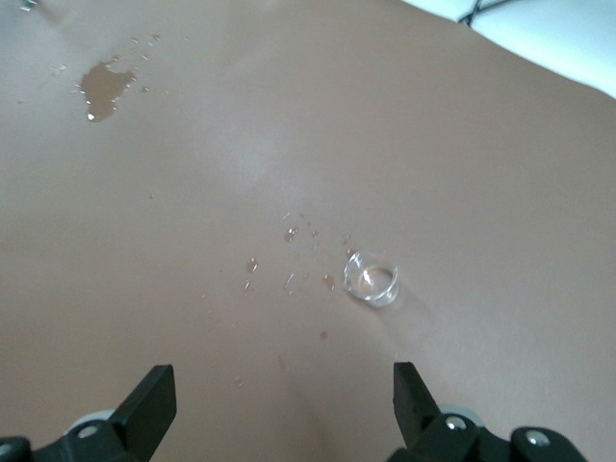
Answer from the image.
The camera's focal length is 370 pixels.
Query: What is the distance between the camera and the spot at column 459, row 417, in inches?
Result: 4.2 in
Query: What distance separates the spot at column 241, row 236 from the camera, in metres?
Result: 0.490 m
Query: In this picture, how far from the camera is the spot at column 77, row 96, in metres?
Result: 0.732 m
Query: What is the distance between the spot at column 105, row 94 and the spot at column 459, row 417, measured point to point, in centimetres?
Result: 80.3 cm
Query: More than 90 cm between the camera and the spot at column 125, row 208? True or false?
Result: false
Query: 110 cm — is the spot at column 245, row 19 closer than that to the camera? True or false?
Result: true
